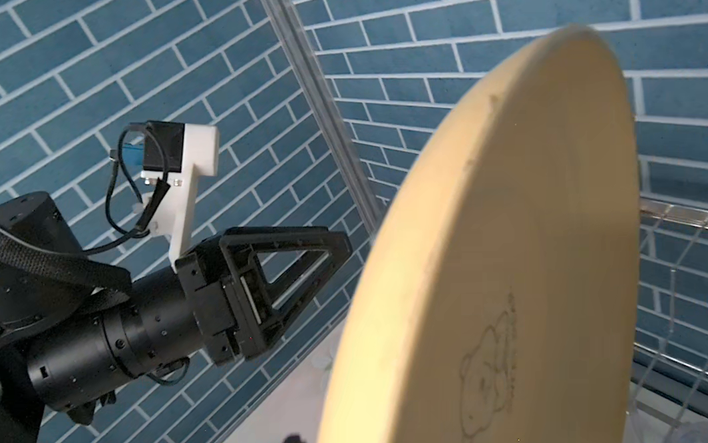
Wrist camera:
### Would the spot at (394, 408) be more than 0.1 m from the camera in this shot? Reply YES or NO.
NO

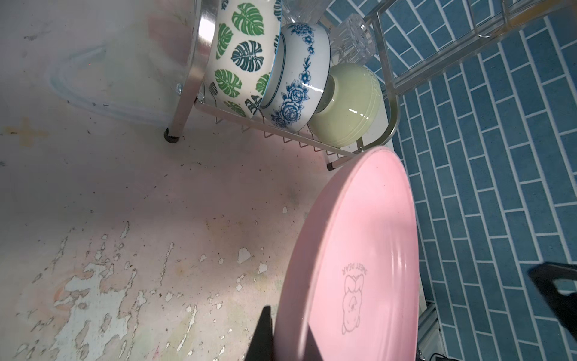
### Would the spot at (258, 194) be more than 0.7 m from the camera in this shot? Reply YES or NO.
NO

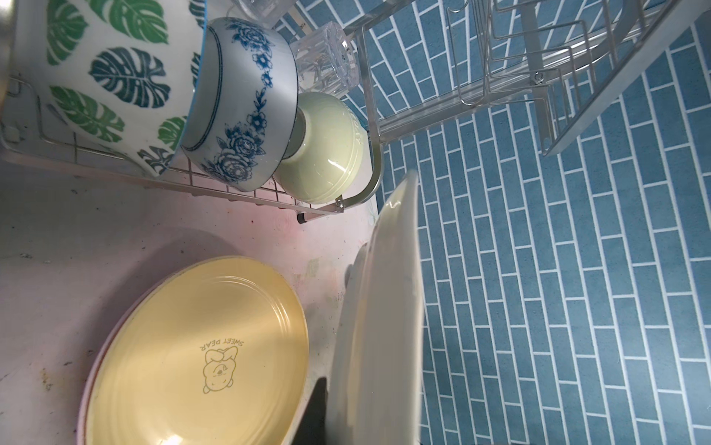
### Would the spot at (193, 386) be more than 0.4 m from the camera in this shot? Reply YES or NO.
NO

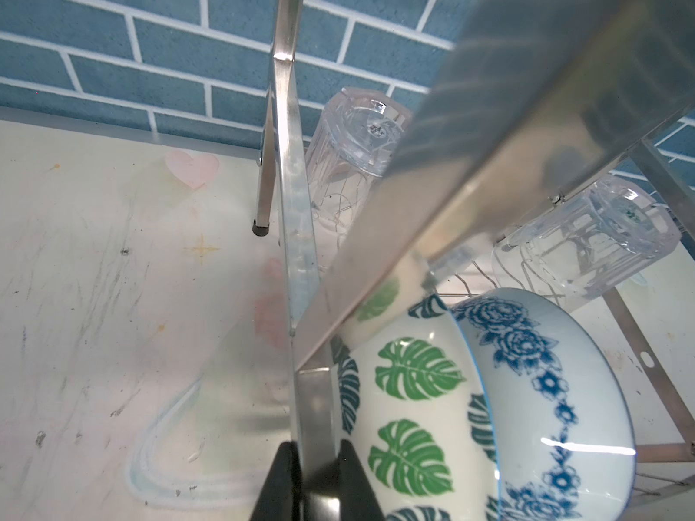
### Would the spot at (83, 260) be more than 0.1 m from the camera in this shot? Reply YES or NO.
YES

